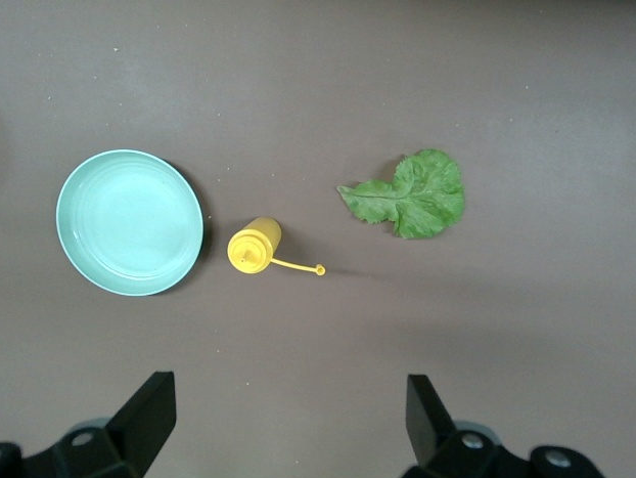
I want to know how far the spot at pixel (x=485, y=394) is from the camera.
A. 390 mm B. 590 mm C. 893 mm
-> B.
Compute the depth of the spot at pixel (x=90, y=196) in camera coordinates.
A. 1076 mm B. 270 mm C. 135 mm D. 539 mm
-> D.
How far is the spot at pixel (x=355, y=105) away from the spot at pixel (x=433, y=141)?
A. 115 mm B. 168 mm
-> A.
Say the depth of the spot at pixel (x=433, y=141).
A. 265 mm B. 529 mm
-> B.
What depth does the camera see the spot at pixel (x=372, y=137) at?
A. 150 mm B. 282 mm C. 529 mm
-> C.
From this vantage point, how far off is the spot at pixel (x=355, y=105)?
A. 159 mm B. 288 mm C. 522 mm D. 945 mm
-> C.
